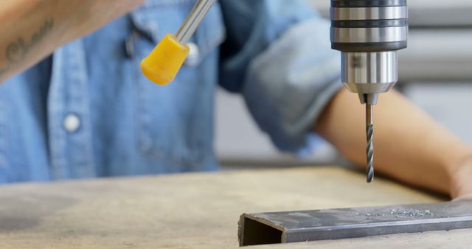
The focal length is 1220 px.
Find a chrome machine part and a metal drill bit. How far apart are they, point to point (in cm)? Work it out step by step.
Chrome machine part: at (369, 73), depth ≈ 92.9 cm
Metal drill bit: at (369, 141), depth ≈ 97.1 cm
Gap across the image ≈ 5.3 cm
Depth gap = 97.1 − 92.9 = 4.2 cm
Distance = √(gap across the image² + depth gap²) = √(5.3² + 4.2²) = 6.8 cm
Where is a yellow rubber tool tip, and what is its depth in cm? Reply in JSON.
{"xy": [164, 60], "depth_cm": 92.6}
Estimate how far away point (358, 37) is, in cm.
92.0
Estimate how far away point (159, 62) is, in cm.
92.6
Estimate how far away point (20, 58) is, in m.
1.032
